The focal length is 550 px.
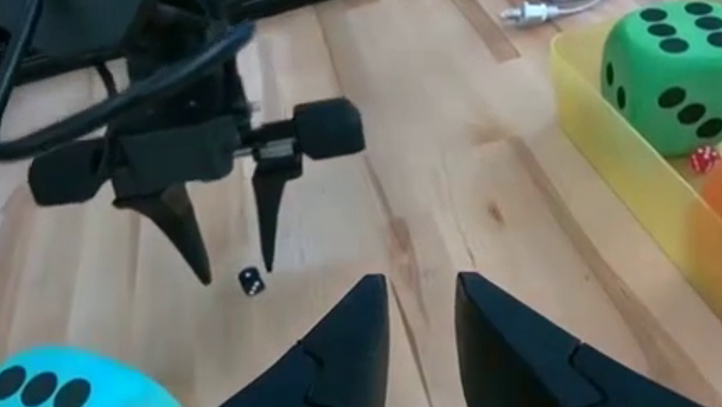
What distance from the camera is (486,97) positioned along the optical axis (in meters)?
0.47

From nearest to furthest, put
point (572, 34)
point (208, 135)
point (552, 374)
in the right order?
point (552, 374) → point (208, 135) → point (572, 34)

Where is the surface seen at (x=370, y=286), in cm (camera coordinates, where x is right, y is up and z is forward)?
(0.2, -1.5, 10.1)

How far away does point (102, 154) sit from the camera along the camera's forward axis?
301mm

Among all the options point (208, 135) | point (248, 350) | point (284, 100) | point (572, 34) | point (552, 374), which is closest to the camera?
point (552, 374)

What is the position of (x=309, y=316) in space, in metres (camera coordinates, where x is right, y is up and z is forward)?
(-0.032, -0.072, 0.351)

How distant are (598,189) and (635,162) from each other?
5.1cm

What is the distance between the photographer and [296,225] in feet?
1.34

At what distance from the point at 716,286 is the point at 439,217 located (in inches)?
6.81

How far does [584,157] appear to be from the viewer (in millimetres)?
399

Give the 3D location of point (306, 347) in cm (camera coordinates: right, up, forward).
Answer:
(-0.7, -2.0, 7.5)

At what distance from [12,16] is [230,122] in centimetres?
9.2

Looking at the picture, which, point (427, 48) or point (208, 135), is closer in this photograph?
point (208, 135)

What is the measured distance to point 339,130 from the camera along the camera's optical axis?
310 mm

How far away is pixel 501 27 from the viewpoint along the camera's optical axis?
53.2 centimetres

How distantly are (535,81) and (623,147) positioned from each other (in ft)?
0.49

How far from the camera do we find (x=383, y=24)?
0.58 metres

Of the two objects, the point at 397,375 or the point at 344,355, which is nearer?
the point at 344,355

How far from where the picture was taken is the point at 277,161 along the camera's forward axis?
321 millimetres

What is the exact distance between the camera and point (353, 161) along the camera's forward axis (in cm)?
44.2

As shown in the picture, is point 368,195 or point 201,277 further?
point 368,195

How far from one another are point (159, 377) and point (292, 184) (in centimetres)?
17.0

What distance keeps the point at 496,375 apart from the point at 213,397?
283mm
